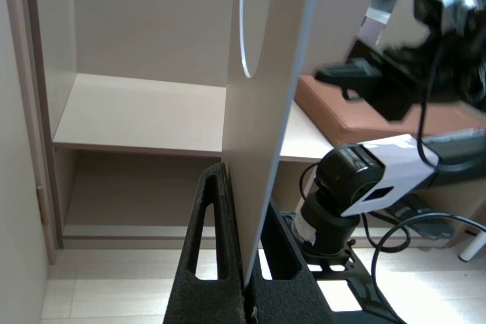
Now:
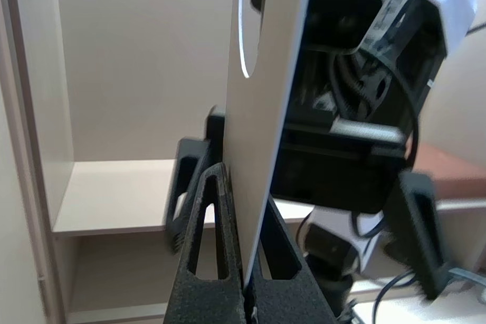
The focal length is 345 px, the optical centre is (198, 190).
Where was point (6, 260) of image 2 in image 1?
[5, 163]
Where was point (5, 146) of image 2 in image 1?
[6, 39]
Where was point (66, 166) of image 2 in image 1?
[69, 76]
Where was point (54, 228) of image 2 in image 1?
[53, 138]
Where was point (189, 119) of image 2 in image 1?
[203, 40]
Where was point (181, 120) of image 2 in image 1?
[194, 39]
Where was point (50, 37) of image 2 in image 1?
out of view
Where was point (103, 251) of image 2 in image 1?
[101, 169]
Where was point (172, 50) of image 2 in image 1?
out of view
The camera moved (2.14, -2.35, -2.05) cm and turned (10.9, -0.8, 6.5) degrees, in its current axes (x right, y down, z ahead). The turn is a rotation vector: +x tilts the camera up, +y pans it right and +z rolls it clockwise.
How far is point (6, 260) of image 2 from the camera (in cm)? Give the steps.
Match in image 1: (5, 163)
Lens distortion: small
With the camera's turn undone = (5, 163) rotated by (-10.9, 0.8, -6.5) degrees = (11, 251)
Disparity in y = 251 - 260 = -9 px, too small to triangulate
Depth ≈ 63.8 cm
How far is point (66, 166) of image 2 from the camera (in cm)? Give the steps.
Match in image 1: (69, 76)
Lens distortion: small
With the camera's turn undone = (69, 76) rotated by (-10.9, 0.8, -6.5) degrees = (71, 160)
Disparity in y = 160 - 166 = -6 px, too small to triangulate
Depth ≈ 110.7 cm
